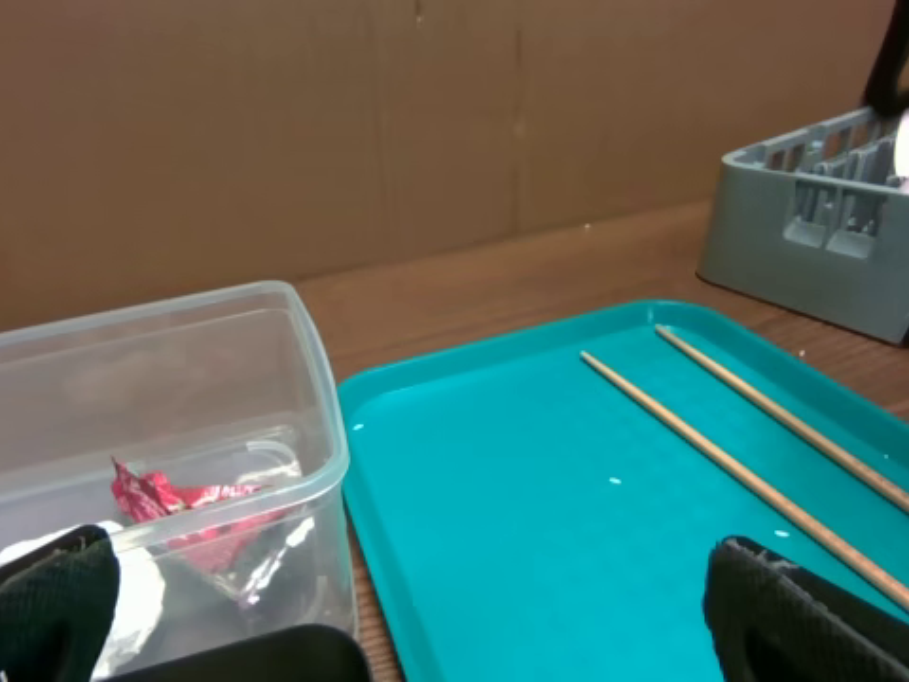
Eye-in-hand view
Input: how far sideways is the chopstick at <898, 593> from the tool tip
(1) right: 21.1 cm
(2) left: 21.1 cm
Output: (1)
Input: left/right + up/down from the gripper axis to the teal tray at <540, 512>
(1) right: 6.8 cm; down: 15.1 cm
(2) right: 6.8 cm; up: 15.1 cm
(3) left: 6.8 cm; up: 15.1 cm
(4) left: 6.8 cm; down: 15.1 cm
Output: (1)
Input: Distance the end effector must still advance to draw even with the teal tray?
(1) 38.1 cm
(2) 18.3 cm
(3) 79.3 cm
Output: (2)
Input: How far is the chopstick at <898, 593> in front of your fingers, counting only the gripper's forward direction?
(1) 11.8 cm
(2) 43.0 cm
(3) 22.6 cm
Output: (1)
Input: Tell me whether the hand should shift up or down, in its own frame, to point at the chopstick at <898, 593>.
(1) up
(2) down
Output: (2)
